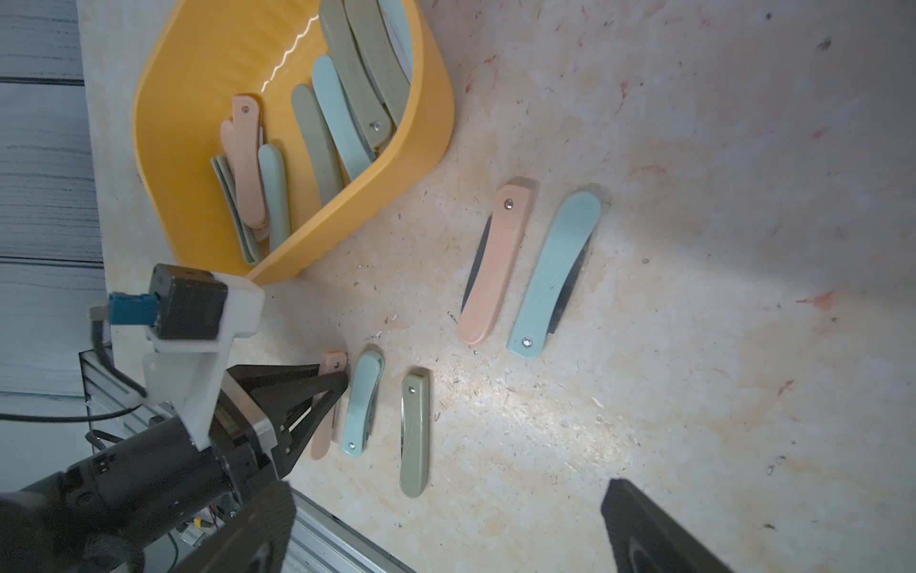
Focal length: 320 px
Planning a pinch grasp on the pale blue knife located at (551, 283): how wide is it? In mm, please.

24

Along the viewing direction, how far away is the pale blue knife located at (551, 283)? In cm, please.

19.0

